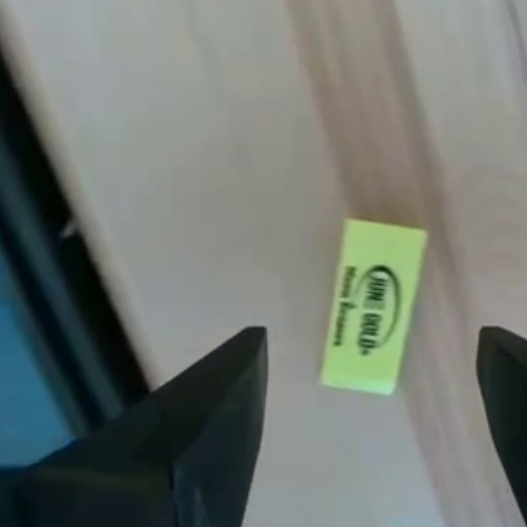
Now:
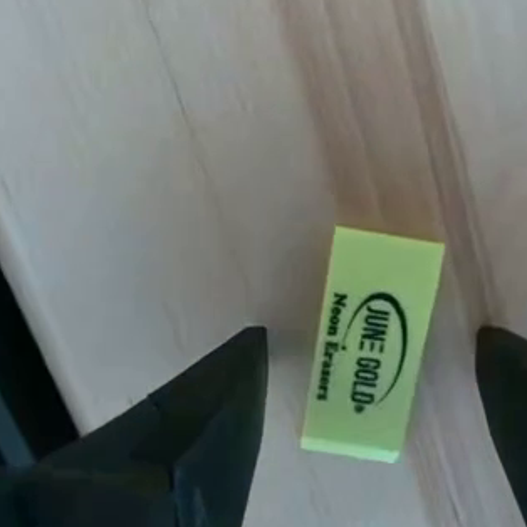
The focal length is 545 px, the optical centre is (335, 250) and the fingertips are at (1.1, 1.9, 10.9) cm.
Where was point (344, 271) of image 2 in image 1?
[353, 250]
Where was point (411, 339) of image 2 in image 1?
[403, 300]
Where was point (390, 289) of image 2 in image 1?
[387, 263]
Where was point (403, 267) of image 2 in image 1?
[396, 247]
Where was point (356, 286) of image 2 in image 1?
[362, 261]
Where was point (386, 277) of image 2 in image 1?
[384, 254]
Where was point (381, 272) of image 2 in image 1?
[381, 251]
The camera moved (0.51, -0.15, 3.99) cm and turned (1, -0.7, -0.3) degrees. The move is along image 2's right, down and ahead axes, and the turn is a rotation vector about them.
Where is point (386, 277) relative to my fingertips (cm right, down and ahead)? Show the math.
Match in image 1: (384, 254)
Lens distortion: small, but there's too little parallax to triangulate reliably
Depth by eye ≈ 9.8 cm
Right of the camera = (x - centre x) × depth / focal length = (386 - 335) × 9.8 / 545 = 0.9 cm
Down from the camera = (y - centre y) × depth / focal length = (277 - 250) × 9.8 / 545 = 0.5 cm
Offset = (right, down, depth) - fingertips = (0.9, 0.5, 9.8) - (1.1, 1.9, 10.9) = (-0.2, -1.4, -1.1) cm
Would closing now pinch that exact spot? maybe
